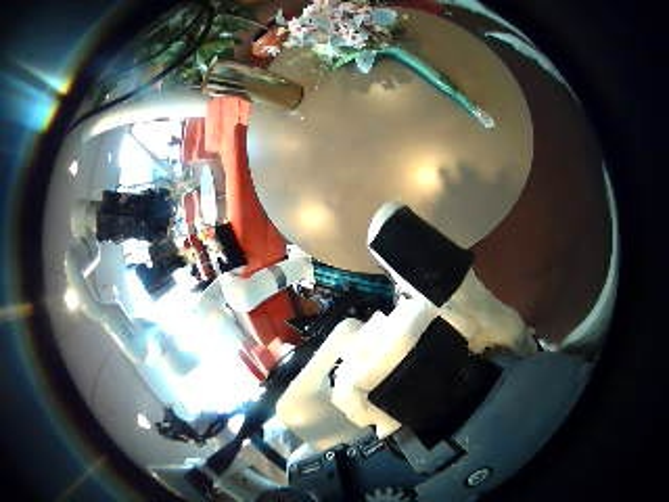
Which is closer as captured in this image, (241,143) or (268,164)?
(268,164)

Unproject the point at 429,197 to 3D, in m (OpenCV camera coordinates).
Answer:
(0.196, -0.097, 0.270)

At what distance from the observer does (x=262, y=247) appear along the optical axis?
125.1 centimetres

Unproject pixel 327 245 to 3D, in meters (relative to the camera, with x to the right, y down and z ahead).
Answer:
(-0.007, -0.004, 0.458)

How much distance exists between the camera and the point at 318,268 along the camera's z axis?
60.8cm

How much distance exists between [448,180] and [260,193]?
616 mm

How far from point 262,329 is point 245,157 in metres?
1.74

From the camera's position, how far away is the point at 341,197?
15.23 inches

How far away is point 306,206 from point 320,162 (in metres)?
0.14

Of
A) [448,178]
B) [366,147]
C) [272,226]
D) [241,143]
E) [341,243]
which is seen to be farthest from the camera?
[272,226]

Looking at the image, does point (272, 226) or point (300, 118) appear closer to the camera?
point (300, 118)

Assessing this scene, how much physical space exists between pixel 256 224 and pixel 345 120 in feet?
3.25

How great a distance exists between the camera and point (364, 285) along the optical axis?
0.51 metres

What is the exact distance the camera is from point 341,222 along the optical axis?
1.335 feet

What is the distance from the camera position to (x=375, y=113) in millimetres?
275

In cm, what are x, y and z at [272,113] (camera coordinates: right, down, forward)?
(-20.2, -47.4, 43.5)

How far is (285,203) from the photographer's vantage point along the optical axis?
517 millimetres

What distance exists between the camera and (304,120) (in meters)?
0.38

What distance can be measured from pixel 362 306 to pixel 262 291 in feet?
1.12

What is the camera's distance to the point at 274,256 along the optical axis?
1.45 metres

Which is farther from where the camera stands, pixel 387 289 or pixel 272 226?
pixel 272 226

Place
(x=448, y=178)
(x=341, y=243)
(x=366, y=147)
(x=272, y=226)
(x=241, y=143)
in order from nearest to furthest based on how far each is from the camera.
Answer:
(x=448, y=178)
(x=366, y=147)
(x=341, y=243)
(x=241, y=143)
(x=272, y=226)
